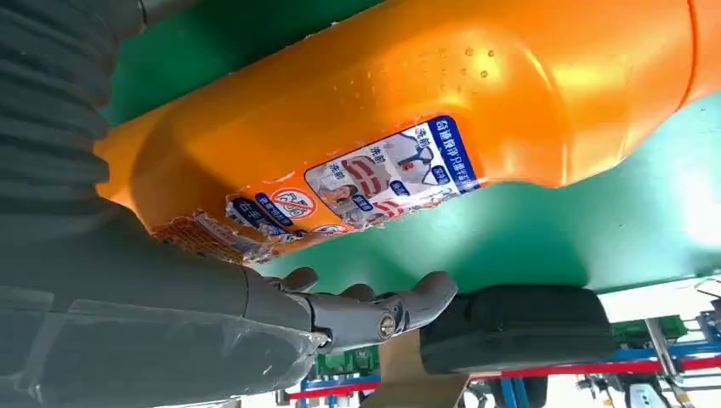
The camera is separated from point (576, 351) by 47.7 centimetres.
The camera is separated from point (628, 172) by 22.7 centimetres.
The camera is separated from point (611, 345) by 47.5 centimetres.
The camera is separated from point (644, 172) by 22.6 centimetres.
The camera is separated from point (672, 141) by 20.0 centimetres.
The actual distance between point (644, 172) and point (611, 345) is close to 35.5 centimetres.
